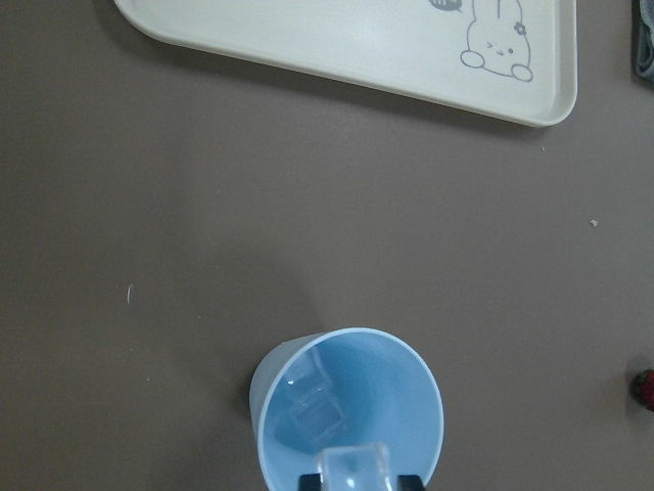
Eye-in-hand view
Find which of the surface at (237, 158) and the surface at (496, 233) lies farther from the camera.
surface at (496, 233)
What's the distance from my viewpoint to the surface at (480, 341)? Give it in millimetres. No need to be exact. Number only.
302
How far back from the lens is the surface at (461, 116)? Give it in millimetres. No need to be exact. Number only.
316
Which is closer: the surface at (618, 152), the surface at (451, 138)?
surface at (451, 138)
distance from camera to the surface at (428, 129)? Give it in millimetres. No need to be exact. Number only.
307
